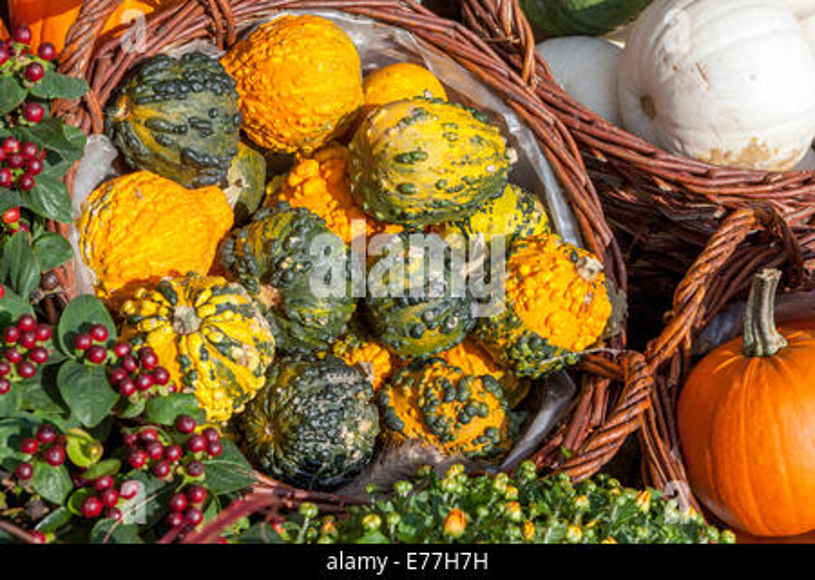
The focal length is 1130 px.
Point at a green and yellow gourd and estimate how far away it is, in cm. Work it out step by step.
Location: (426, 162)
Edge pixels: (350, 167), (513, 156)
Apparent span = √((513 − 350)² + (167 − 156)²) = 163 px
Actual span ≈ 10.5 cm
Depth = focal length × actual span ÷ apparent span = 1130 × 10.5 ÷ 163 = 72.8 cm
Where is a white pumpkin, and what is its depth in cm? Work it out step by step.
Location: (585, 71)
Edge pixels: (556, 38), (620, 124)
Apparent span = √((620 − 556)² + (124 − 38)²) = 107 px
Actual span ≈ 8.9 cm
Depth = focal length × actual span ÷ apparent span = 1130 × 8.9 ÷ 107 = 94.0 cm
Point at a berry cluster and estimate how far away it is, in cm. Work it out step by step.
Location: (127, 367)
Edge pixels: (76, 338), (172, 392)
Apparent span = √((172 − 76)² + (392 − 338)²) = 110 px
Actual span ≈ 6.1 cm
Depth = focal length × actual span ÷ apparent span = 1130 × 6.1 ÷ 110 = 62.7 cm
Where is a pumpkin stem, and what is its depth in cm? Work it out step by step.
Location: (763, 316)
Edge pixels: (759, 356), (765, 269)
Apparent span = √((765 − 759)² + (356 − 269)²) = 87 px
Actual span ≈ 5.9 cm
Depth = focal length × actual span ÷ apparent span = 1130 × 5.9 ÷ 87 = 76.6 cm
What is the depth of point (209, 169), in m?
0.74
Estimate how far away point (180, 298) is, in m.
0.69
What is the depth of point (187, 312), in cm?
67.5
